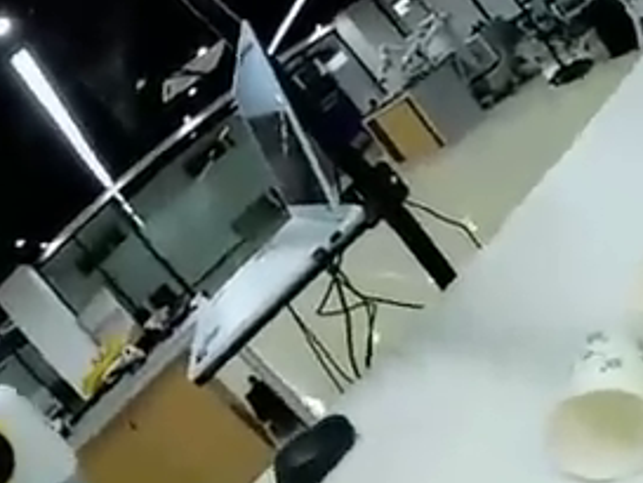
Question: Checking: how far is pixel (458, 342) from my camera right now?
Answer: Pixel (458, 342) sits about 49.0 centimetres away.

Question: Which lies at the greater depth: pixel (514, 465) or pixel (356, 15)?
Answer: Pixel (356, 15), it's more distant.

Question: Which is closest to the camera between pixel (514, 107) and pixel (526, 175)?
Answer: Pixel (526, 175), I think.

